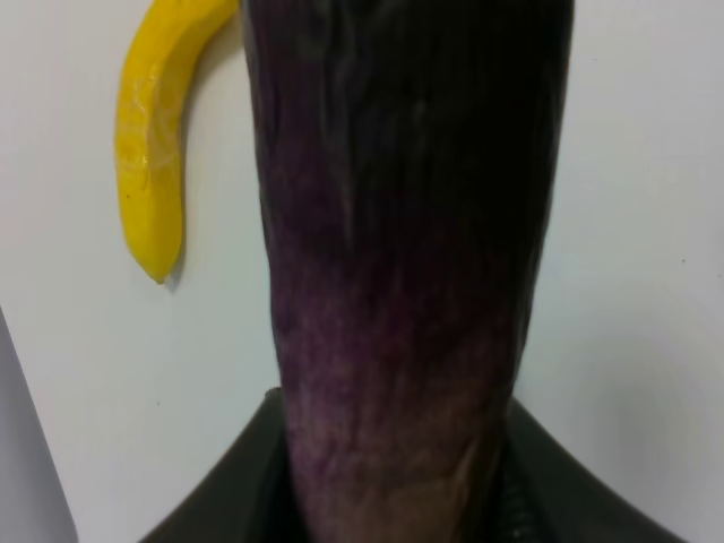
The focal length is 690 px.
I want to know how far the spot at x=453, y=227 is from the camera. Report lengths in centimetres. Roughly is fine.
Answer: 7 centimetres
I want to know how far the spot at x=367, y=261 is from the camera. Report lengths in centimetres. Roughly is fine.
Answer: 7 centimetres
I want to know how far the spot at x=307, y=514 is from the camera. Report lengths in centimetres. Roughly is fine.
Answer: 9 centimetres
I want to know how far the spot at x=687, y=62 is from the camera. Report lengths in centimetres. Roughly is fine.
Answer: 27 centimetres
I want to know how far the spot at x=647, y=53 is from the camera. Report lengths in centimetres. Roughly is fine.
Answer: 27 centimetres
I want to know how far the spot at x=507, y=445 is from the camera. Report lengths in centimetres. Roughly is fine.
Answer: 9 centimetres
